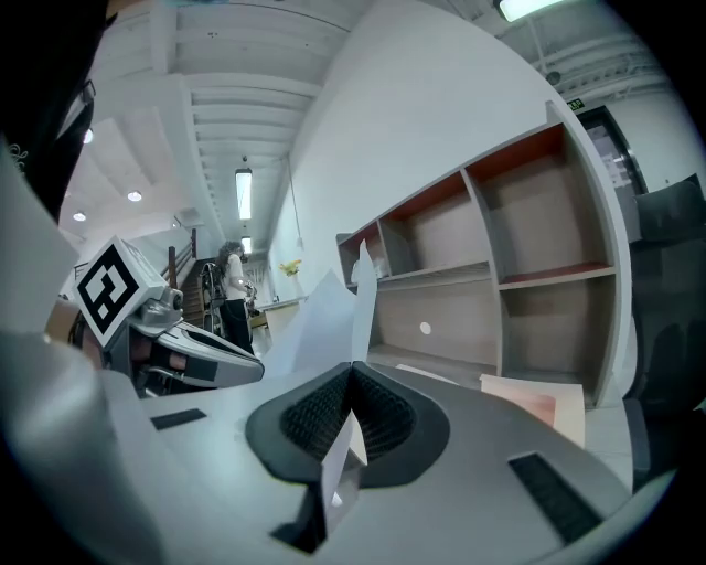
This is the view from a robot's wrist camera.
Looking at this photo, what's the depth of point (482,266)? Around 1.3 ft
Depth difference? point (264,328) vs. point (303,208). Around 0.9 ft
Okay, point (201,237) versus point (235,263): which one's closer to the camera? Point (235,263)
